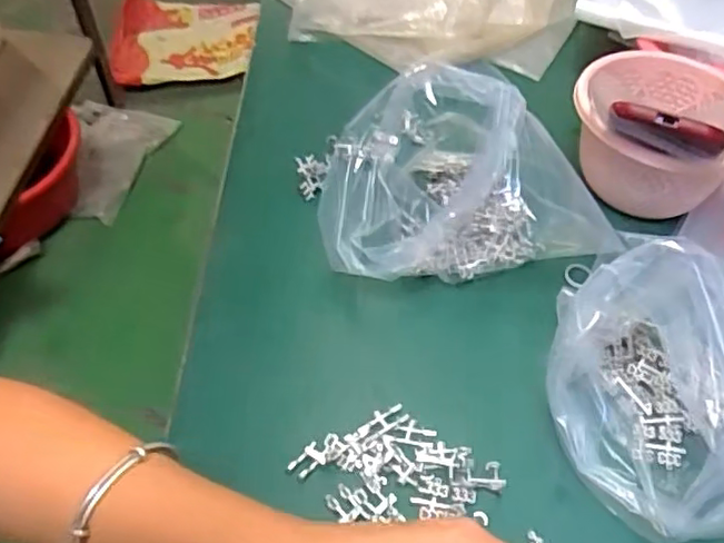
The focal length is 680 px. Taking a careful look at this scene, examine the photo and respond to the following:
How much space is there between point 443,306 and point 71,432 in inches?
10.25

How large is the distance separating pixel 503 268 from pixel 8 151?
126.3 centimetres

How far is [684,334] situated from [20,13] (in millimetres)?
2175

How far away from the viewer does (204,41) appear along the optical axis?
6.388 feet

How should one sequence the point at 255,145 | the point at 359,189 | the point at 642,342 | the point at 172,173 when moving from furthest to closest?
the point at 172,173 → the point at 255,145 → the point at 359,189 → the point at 642,342

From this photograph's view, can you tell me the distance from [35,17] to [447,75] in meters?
1.975

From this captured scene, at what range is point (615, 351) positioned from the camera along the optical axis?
457 mm

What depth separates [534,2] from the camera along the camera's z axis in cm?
72.4

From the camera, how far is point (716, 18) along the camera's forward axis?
557 mm

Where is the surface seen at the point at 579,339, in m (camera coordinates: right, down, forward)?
(0.139, 0.043, 0.419)

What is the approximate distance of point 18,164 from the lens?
143.7cm

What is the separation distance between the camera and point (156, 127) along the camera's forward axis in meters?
1.768

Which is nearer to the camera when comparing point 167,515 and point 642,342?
point 167,515

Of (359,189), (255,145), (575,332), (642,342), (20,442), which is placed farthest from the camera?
(255,145)

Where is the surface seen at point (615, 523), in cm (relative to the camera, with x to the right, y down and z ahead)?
(15.0, 14.8, 38.9)

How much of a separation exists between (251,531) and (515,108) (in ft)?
0.944

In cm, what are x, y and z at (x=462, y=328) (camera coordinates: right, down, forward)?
(7.5, 4.1, 49.1)

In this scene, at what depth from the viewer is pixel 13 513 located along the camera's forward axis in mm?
340

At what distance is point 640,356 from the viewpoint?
0.450 meters

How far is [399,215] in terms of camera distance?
51.5 cm

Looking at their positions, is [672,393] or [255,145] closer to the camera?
[672,393]

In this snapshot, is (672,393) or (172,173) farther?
(172,173)

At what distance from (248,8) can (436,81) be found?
170.1 centimetres
